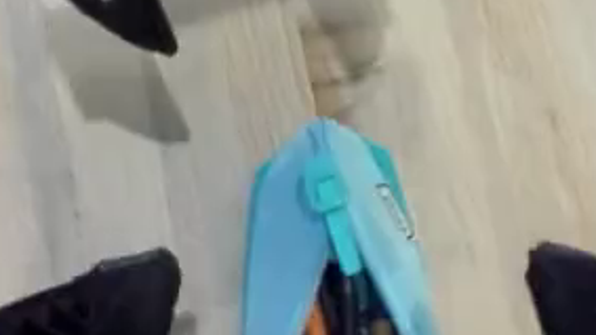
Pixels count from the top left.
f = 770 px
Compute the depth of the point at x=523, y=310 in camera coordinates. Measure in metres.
0.441 metres.
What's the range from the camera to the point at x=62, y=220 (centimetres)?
41.3 centimetres.
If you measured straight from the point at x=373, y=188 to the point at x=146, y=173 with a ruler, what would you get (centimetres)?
12.6 centimetres.
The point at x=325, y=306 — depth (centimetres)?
38.4 centimetres.
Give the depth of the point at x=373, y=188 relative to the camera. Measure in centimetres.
38.9 centimetres.
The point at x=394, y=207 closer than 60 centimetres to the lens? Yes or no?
Yes.
